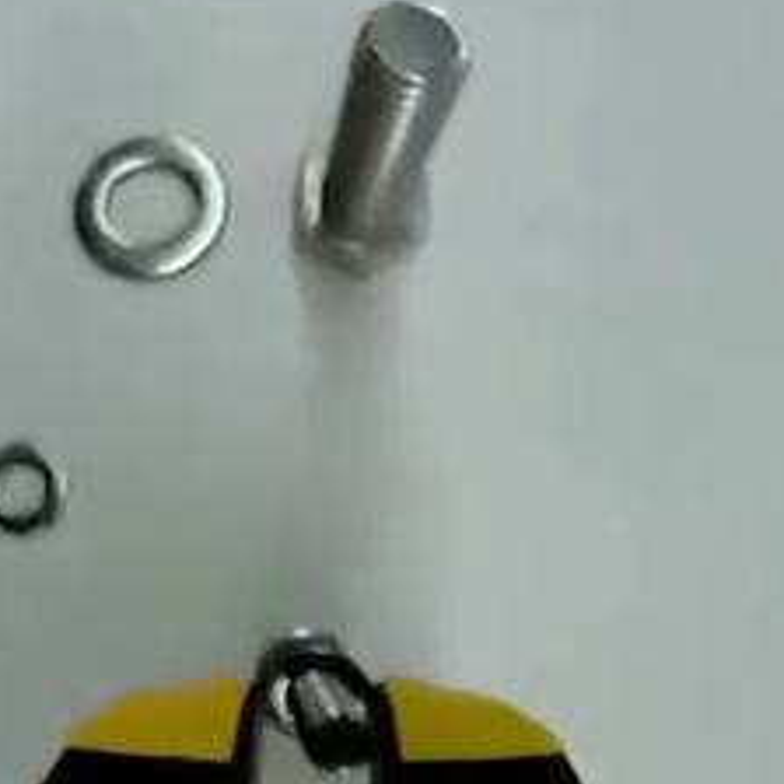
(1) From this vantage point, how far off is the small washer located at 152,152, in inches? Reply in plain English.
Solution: The distance between the lens and the small washer located at 152,152 is 6.8 inches.
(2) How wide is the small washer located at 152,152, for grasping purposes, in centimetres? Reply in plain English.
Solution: Edge to edge, the small washer located at 152,152 spans 3.6 centimetres.
